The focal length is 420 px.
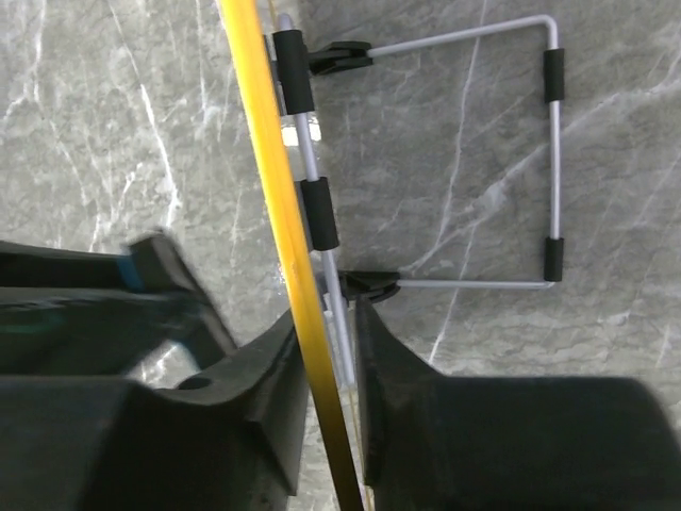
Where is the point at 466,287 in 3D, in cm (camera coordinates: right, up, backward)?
(7.9, -2.3, -28.2)

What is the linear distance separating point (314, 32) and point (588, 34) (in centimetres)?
16.0

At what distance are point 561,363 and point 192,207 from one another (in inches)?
12.15

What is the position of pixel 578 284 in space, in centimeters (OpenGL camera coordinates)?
(13.9, -1.9, -25.2)

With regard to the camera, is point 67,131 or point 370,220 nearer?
point 370,220

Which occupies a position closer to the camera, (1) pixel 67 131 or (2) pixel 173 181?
(2) pixel 173 181

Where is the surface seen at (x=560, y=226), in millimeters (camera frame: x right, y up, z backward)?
(125, 16, -247)

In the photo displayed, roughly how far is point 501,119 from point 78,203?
40.6 centimetres

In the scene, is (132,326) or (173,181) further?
(173,181)

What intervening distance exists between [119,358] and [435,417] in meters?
0.157

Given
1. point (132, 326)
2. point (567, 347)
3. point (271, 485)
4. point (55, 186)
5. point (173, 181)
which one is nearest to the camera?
point (271, 485)

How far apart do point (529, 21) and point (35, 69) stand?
42.5 cm

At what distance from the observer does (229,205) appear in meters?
0.342

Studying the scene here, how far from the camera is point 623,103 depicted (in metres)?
0.216

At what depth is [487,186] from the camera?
0.256m

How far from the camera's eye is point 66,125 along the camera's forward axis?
1.287ft

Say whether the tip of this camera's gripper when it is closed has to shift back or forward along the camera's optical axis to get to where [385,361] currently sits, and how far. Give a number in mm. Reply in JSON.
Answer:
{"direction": "back", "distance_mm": 61}

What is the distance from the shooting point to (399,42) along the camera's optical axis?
0.823ft

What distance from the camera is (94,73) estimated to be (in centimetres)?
35.9

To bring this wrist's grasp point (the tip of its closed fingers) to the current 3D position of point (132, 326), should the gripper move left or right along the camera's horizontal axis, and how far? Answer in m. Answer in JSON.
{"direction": "left", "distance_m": 0.077}

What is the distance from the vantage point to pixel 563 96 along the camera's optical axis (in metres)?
0.225

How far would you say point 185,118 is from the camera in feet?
1.094

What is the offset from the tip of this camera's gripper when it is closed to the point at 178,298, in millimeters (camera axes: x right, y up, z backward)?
(-61, 1, -14)

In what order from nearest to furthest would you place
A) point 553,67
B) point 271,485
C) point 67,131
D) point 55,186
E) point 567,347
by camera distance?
1. point 271,485
2. point 553,67
3. point 567,347
4. point 67,131
5. point 55,186

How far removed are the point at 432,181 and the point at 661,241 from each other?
13.1cm

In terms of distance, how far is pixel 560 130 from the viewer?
23.1cm

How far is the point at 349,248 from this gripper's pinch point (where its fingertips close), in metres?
0.161
